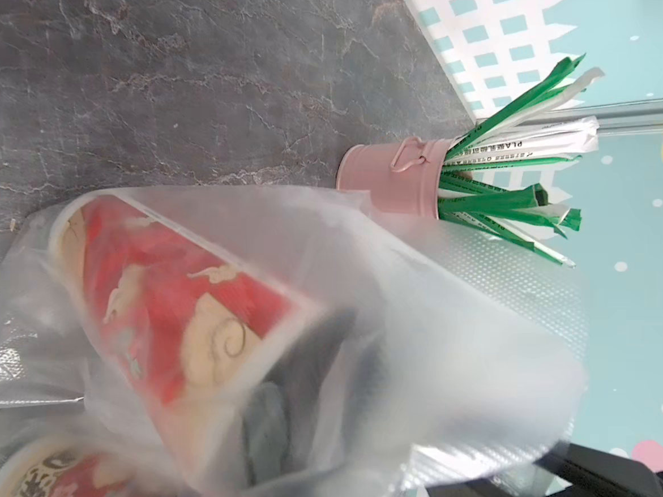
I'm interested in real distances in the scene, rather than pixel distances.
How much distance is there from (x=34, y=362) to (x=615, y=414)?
75.3 centimetres

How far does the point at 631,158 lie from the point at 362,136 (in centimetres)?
50.4

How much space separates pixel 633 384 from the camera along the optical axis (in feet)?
2.025

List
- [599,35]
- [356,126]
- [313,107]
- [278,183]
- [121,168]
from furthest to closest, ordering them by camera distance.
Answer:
1. [599,35]
2. [356,126]
3. [313,107]
4. [278,183]
5. [121,168]

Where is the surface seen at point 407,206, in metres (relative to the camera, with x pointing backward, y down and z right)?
(-0.387, -0.037, 0.071)

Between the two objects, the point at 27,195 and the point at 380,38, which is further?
the point at 380,38

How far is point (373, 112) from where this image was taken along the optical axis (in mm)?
474

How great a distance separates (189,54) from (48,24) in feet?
0.299

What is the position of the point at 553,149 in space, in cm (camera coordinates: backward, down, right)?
(-40.1, -8.7, 20.8)

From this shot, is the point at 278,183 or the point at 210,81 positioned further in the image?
the point at 278,183

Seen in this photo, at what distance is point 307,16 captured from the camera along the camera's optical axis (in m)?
0.366

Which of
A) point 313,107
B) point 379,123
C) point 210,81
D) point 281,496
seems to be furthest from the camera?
point 379,123

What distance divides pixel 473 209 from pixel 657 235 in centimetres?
47.1

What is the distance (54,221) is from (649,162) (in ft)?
2.684

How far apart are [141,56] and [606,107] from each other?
0.738 m

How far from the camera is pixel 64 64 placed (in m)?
0.207

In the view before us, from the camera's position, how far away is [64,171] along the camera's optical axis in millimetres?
210

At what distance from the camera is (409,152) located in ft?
1.275

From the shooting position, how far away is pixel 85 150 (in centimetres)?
21.9

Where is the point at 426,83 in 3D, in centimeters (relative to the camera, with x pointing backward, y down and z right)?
(-57.6, -21.7, 12.9)

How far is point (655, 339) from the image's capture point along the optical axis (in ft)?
2.029

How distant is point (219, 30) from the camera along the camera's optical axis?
0.950 ft

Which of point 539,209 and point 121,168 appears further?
point 539,209
